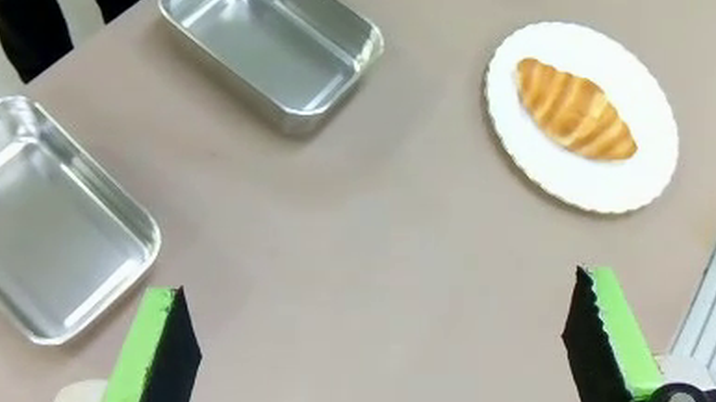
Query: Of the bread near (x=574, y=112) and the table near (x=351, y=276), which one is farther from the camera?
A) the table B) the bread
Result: B)
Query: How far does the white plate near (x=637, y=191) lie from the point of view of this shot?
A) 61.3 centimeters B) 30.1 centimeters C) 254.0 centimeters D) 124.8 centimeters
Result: A)
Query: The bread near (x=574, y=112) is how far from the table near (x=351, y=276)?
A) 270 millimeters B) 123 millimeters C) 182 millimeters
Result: A)
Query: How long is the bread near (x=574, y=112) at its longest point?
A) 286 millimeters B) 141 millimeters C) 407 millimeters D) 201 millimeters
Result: B)
